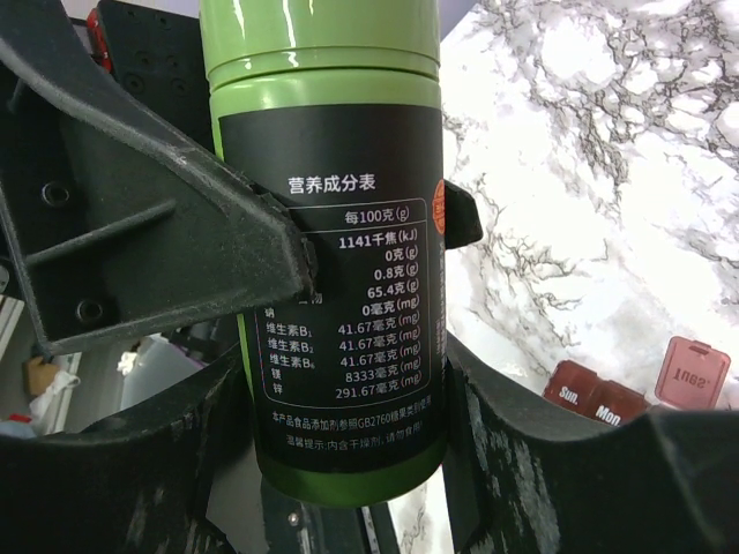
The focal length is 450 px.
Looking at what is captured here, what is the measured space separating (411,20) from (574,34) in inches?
16.92

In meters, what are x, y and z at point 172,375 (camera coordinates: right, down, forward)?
(-0.341, 0.164, 0.769)

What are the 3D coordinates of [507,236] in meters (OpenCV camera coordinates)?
(0.117, -0.038, 0.392)

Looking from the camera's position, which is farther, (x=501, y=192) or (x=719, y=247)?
(x=501, y=192)

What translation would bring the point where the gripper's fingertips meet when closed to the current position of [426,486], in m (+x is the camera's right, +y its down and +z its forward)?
(0.049, 0.143, 0.205)

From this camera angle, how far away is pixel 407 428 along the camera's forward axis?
10.3 centimetres

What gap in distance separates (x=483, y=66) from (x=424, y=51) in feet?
1.55

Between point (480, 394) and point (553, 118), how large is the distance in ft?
1.27

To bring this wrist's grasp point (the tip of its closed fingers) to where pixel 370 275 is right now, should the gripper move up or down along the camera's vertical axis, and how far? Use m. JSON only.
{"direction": "up", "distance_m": 0.020}

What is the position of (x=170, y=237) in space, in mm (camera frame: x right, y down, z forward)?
(-40, -8, 90)

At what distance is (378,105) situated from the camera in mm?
86

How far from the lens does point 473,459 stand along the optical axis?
0.292 ft

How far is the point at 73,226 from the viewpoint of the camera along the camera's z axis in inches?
4.31

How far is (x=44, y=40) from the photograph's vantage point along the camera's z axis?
100mm

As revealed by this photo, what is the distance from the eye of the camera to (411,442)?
105mm

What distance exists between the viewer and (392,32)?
3.35 inches

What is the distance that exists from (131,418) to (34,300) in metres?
0.05

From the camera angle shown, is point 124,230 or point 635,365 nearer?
point 124,230

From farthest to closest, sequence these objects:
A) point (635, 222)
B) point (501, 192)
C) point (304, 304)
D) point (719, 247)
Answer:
point (501, 192), point (635, 222), point (719, 247), point (304, 304)

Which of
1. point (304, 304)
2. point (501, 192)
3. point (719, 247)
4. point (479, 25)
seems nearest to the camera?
point (304, 304)

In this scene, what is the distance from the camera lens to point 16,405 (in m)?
2.09

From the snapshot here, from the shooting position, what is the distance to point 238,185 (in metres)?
0.08

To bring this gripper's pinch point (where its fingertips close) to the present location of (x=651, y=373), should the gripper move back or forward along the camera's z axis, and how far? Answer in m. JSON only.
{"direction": "forward", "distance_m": 0.126}

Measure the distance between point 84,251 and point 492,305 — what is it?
12.52 inches

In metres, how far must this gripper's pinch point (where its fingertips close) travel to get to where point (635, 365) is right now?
0.22

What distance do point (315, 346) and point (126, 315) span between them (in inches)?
1.97

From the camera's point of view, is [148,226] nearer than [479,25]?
Yes
